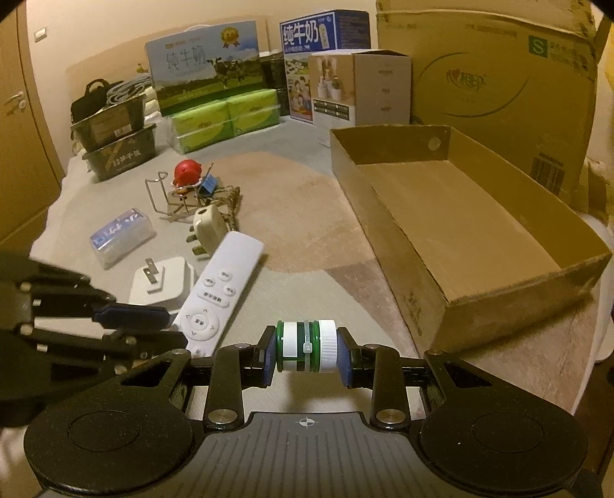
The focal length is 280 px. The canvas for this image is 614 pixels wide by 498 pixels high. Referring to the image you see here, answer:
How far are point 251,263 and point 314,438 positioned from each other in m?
0.210

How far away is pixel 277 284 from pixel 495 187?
1.044ft

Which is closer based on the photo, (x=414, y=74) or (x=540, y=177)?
(x=540, y=177)

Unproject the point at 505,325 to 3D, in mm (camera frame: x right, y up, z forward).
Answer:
(145, -44, 167)

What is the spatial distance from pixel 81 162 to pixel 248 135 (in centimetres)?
73.4

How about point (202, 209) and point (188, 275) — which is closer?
point (188, 275)

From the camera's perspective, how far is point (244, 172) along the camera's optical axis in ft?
1.468

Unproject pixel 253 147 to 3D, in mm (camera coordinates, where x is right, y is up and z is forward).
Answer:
(-102, 238, 542)

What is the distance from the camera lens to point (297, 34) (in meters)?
0.499

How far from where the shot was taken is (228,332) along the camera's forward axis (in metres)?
0.220

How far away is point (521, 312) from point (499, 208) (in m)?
0.213

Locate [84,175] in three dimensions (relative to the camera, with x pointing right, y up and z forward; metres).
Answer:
(-0.664, 0.270, 0.646)

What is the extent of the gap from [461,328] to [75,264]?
1.480 feet

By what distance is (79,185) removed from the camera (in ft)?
1.907

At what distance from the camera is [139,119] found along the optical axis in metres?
0.547

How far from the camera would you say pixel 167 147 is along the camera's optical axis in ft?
2.132

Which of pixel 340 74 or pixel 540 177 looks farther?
pixel 340 74

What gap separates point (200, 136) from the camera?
568mm

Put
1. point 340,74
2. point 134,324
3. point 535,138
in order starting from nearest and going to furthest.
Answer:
point 134,324, point 535,138, point 340,74

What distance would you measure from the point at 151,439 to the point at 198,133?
2.117 ft

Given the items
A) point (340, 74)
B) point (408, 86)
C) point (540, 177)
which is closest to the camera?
point (540, 177)

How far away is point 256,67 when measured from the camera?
0.589 metres

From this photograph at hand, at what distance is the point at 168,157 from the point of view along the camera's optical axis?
0.579 m
